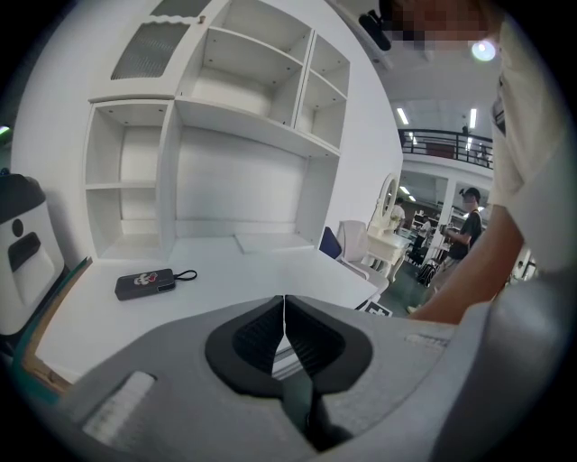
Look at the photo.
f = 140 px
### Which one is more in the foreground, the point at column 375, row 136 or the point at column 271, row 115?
the point at column 271, row 115

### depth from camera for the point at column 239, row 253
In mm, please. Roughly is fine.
approximately 550mm

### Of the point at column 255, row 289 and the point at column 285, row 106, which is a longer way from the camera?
the point at column 285, row 106

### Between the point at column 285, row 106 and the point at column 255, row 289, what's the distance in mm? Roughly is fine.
approximately 700mm

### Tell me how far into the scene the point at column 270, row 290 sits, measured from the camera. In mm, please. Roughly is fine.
approximately 384mm

